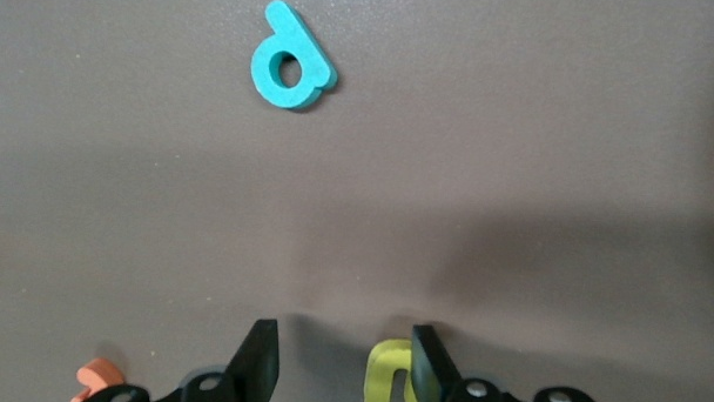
- the small teal letter lateral side: Left
- distance from camera to the small teal letter: 146 millimeters
